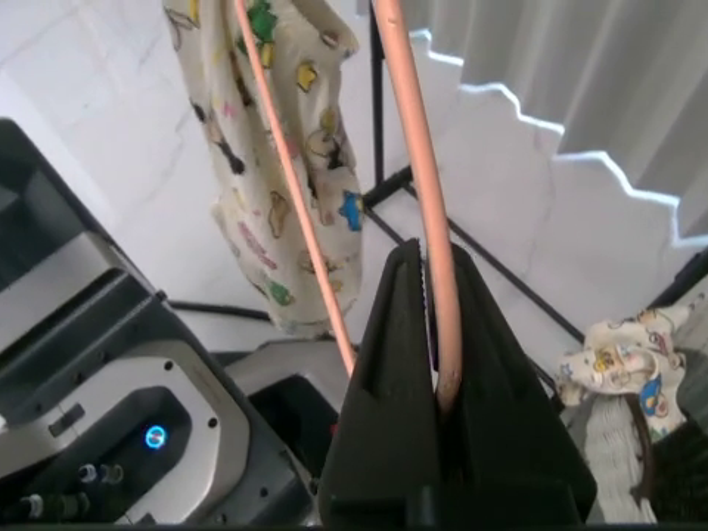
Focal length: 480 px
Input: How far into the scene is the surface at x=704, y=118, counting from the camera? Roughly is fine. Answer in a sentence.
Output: That's 42 in.
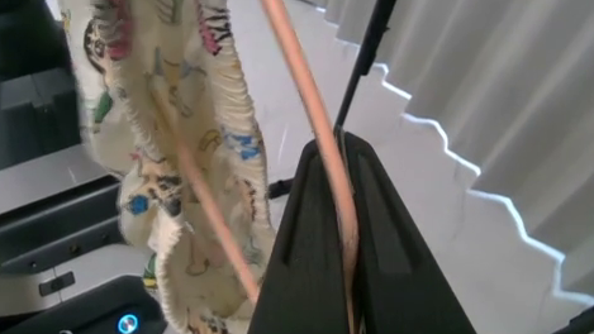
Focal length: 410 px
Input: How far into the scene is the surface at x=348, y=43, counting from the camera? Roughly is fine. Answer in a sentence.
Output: That's 76 in.
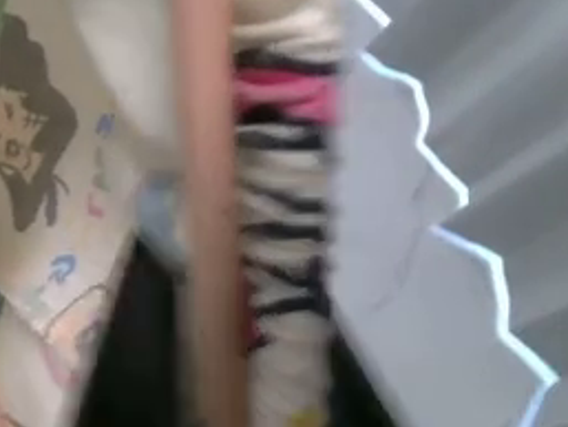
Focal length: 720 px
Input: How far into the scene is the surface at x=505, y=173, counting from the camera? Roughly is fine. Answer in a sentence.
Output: That's 56 in.
